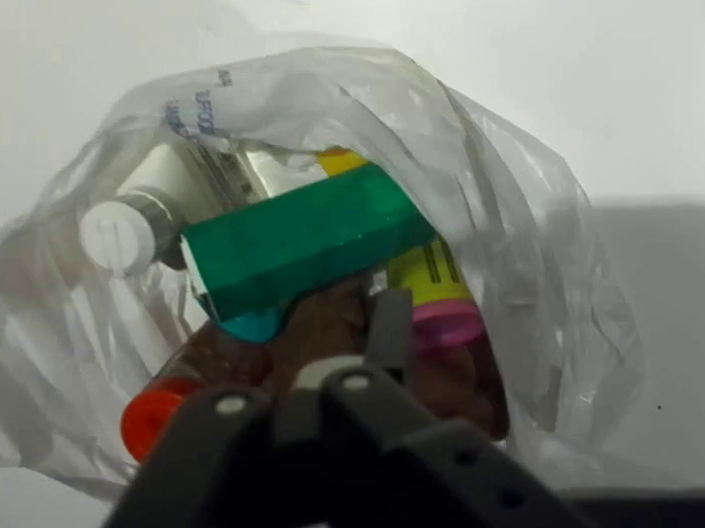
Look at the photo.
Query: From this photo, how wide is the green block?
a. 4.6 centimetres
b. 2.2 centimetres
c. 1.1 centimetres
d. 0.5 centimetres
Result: a
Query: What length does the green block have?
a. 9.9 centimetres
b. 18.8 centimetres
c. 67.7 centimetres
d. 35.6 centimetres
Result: a
